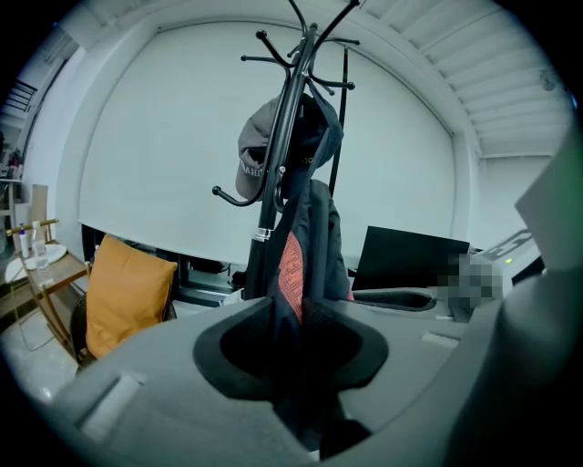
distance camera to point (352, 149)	26 in
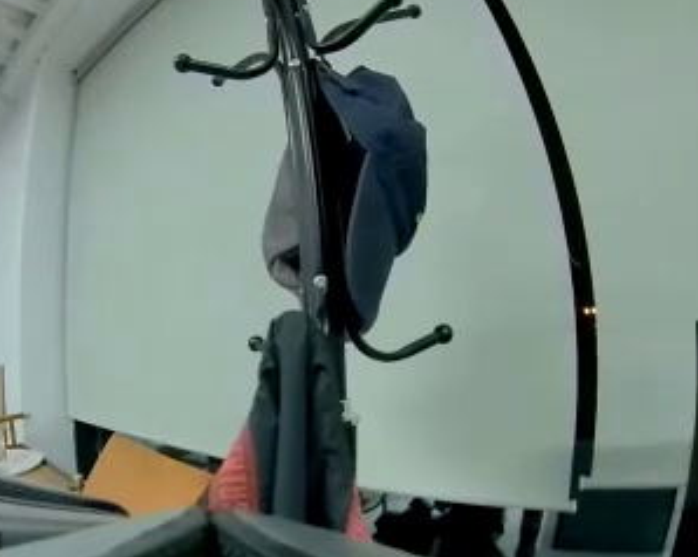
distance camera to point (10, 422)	34 in
